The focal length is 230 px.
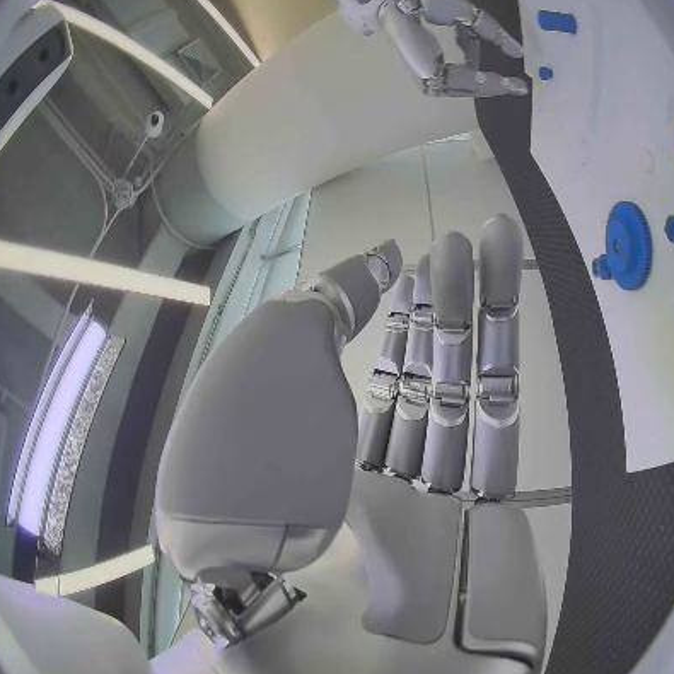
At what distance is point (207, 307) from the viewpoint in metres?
1.63

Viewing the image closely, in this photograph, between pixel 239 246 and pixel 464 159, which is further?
pixel 239 246

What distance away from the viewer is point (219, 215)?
1.58 m

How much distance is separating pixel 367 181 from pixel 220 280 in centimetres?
134.5

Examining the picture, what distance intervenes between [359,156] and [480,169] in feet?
2.73

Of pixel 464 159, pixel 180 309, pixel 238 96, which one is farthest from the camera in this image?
pixel 180 309

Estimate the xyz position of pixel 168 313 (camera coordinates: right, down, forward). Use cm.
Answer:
(-136.3, -15.5, 158.9)

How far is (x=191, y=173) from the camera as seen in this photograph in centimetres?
130.0

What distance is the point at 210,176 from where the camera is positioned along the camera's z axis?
4.343 feet

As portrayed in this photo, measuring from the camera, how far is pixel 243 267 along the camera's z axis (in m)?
1.96

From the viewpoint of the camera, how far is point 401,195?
1454 millimetres

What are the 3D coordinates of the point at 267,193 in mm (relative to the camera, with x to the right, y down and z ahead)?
(-468, -766, 1402)

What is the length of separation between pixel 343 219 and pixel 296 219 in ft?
2.38

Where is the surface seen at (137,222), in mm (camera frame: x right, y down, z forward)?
(-1805, -826, 1553)

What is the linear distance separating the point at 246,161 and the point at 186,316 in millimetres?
1117

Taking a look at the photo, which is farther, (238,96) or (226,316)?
(226,316)

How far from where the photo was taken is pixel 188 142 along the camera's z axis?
1.22 metres

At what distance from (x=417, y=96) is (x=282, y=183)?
0.88 meters

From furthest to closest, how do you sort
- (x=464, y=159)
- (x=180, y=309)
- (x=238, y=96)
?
(x=180, y=309)
(x=464, y=159)
(x=238, y=96)

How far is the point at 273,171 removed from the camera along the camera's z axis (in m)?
1.26

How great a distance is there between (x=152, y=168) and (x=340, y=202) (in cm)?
159.0

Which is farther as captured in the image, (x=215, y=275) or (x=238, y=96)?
(x=215, y=275)

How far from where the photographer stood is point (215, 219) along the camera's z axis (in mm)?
1605
